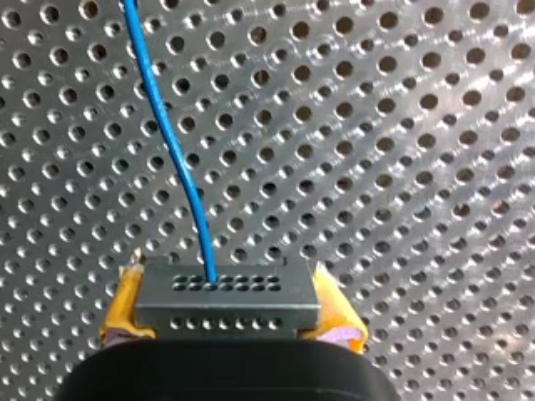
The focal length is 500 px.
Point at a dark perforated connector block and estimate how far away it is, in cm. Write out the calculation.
Location: (259, 303)
Opposite edges: (139, 298), (316, 298)
Size in pixels = 316 - 139 = 177 px
Actual size ≈ 4.0 cm
Distance = focal length * actual size / size in pixels = 500 * 4.0 / 177 = 11.3 cm
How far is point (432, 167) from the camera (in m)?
0.26
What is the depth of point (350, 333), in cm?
11.4
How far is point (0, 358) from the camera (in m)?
0.35
